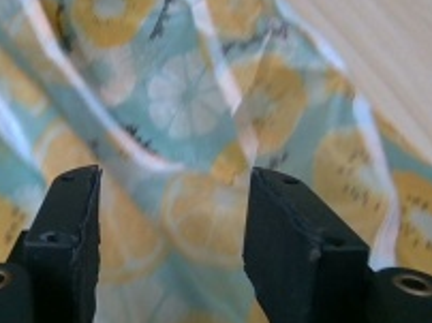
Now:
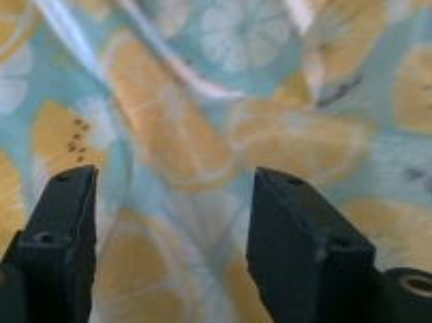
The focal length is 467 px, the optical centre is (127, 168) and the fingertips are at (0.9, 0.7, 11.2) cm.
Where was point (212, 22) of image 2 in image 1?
[158, 91]
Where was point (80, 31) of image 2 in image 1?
[17, 124]
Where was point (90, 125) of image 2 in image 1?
[27, 214]
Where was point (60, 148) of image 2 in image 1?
out of view
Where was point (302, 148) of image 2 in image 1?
[231, 226]
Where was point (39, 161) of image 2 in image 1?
out of view
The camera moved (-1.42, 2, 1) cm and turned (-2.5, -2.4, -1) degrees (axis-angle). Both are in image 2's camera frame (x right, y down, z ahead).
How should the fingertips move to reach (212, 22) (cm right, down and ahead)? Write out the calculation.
In image 1: (158, 91)
Lens distortion: small
Without the rotation = (158, 91) rotated by (2.5, 2.4, 1) degrees = (180, 70)
Shift in y = 70 − 22 = 48 px
Pixels from centre = 70 − 168 = -98 px
Depth = (focal length × move down − pixels from centre × move ahead) / shift = (467 × 2 − (-98) × 1) / 48 = (934 − (-98)) / 48 = 1032 / 48 = 21.5 cm
Right of the camera = (x − centre x) × depth / focal length = (212 − 127) × 21.5 / 467 = 3.9 cm
Down from the camera = (y − centre y) × depth / focal length = (22 − 168) × 21.5 / 467 = -6.7 cm
Offset = (right, down, depth) − fingertips = (3.9, -6.7, 21.5) − (0.9, 0.7, 11.2) = (3.0, -7.4, 10.3) cm
Between the fingers? no
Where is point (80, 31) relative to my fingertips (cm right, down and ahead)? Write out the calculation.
In image 1: (17, 124)
Lens distortion: small
Without the rotation = (17, 124) rotated by (2.5, 2.4, 1) degrees = (38, 102)
Shift in y = 102 − 31 = 71 px
Pixels from centre = 102 − 168 = -66 px
Depth = (focal length × move down − pixels from centre × move ahead) / shift = (467 × 2 − (-66) × 1) / 71 = (934 − (-66)) / 71 = 1000 / 71 = 14.1 cm
Right of the camera = (x − centre x) × depth / focal length = (80 − 127) × 14.1 / 467 = -1.4 cm
Down from the camera = (y − centre y) × depth / focal length = (31 − 168) × 14.1 / 467 = -4.1 cm
Offset = (right, down, depth) − fingertips = (-1.4, -4.1, 14.1) − (0.9, 0.7, 11.2) = (-2.3, -4.8, 2.9) cm
Between the fingers? no
